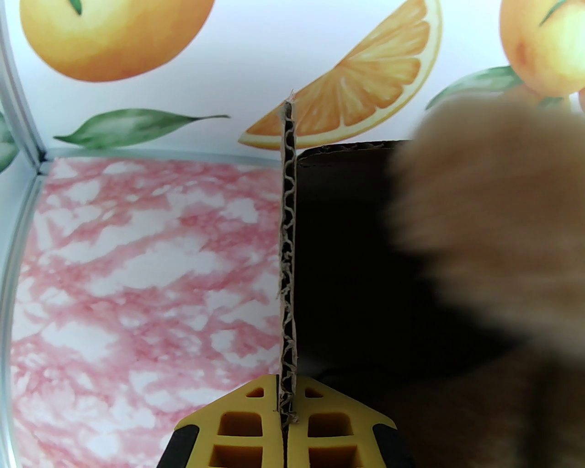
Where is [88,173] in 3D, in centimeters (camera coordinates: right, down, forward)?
(-30.4, -9.6, 39.7)

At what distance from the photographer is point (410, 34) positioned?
29.4 cm

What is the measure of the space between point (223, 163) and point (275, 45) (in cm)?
20.7

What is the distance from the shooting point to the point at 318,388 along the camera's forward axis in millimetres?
78

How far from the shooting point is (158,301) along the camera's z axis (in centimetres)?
35.0

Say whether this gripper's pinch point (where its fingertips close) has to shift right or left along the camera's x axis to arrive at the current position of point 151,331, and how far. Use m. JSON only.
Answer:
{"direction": "left", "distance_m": 0.154}

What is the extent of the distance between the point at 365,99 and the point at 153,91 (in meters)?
0.300

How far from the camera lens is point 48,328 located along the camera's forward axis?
28.8cm

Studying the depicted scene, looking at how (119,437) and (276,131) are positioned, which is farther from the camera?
(276,131)

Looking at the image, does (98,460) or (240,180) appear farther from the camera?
(240,180)

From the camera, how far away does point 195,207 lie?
0.420 metres

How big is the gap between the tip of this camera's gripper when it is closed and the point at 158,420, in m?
0.293

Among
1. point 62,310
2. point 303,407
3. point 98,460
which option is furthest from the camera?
point 62,310

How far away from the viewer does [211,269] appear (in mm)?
387

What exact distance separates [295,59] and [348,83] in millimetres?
84

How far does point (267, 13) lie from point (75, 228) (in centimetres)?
37.4

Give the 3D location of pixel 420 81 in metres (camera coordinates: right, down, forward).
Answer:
(0.192, -0.218, 0.362)

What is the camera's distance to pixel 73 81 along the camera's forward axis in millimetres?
311

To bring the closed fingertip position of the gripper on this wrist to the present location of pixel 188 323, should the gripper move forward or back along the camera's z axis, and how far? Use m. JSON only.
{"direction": "forward", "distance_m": 0.256}

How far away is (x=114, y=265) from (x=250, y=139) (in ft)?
0.904

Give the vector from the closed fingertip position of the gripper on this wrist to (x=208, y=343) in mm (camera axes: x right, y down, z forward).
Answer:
(-85, 83, 253)

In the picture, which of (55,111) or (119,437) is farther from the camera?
(55,111)

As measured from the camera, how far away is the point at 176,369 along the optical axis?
12.58 inches

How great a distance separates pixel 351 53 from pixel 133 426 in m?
0.526

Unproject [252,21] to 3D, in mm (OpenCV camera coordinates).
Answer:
(-36, -246, 286)

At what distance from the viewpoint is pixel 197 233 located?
0.404m

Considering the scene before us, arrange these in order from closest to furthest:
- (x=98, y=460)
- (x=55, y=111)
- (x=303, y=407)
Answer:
(x=303, y=407), (x=98, y=460), (x=55, y=111)
